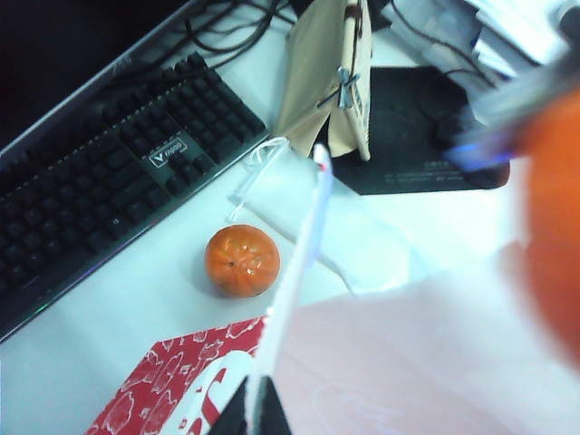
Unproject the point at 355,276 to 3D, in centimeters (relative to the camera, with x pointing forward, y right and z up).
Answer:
(48.8, 6.9, -6.9)

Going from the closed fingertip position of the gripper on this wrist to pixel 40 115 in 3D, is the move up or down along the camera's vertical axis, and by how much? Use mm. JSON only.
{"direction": "up", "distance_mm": 122}

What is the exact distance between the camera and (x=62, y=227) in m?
0.418

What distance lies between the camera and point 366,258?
500mm

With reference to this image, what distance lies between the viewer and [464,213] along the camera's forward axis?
54.8 cm

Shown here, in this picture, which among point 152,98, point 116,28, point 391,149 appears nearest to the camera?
point 116,28

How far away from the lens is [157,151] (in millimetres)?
467

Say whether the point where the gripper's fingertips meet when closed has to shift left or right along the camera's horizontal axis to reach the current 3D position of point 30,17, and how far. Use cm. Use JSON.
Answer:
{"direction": "left", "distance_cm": 17.1}

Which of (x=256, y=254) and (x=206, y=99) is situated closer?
(x=256, y=254)

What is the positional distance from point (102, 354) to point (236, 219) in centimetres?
19.7

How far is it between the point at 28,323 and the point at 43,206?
11.8cm

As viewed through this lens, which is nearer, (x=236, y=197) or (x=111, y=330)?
(x=111, y=330)

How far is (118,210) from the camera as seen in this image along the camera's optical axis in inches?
17.07

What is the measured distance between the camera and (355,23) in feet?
1.456

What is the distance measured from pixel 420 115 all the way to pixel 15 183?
1.674ft

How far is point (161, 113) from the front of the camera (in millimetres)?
474

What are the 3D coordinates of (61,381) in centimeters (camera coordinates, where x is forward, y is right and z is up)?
(40.0, -22.9, -15.7)

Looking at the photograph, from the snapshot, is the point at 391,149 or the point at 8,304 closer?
the point at 8,304

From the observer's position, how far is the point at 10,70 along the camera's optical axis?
0.289 meters

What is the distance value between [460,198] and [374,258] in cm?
15.8

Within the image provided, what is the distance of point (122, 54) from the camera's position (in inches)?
14.78

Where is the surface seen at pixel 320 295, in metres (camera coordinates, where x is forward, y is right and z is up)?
(0.473, 0.026, -0.089)

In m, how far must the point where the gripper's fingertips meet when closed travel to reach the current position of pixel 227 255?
0.317

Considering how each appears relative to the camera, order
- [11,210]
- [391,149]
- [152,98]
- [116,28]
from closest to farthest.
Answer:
[116,28] < [11,210] < [152,98] < [391,149]

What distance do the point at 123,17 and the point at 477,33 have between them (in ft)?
1.542

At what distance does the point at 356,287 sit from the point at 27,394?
349 mm

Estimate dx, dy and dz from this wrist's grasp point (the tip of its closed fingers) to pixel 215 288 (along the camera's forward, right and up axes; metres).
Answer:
(0.362, -0.082, -0.040)
